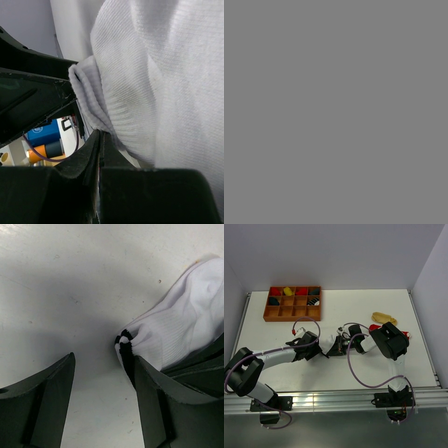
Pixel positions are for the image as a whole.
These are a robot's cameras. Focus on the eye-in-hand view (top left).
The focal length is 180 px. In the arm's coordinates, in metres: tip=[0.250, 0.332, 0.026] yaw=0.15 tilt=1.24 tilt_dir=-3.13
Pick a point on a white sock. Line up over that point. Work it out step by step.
White sock: at (165, 84)
Where the gripper would land: (117, 129)
Gap right in the picture ≈ 0.041 m
Gap up in the picture ≈ 0.071 m
Picture right, in the arm's axes = (cos(yaw), sin(yaw)) = (cos(0.15), sin(0.15)) = (0.989, 0.149)
Picture up, in the arm's axes = (-sin(yaw), cos(yaw)) = (-0.149, 0.989)
Move = gap right · picture right + gap up · picture up = 0.041 · (0.989, 0.149) + 0.071 · (-0.149, 0.989) = (0.030, 0.076) m
Goal = tip + move = (0.250, 0.332) + (0.030, 0.076) = (0.280, 0.408) m
Length of the move = √(0.030² + 0.076²) = 0.082 m
Already lined up (within 0.02 m)? 0.082 ≥ 0.02, so no
